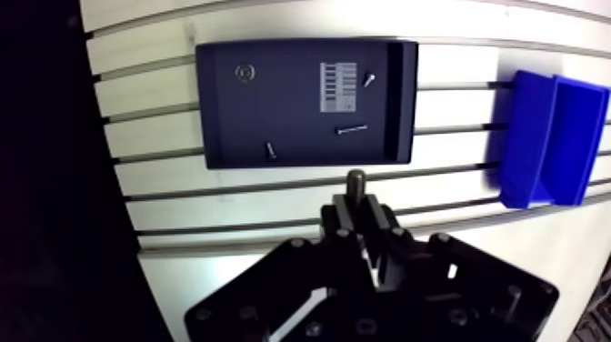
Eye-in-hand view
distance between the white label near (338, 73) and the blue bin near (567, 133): 308 millimetres
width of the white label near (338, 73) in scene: 36 millimetres
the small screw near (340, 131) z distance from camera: 352 millimetres
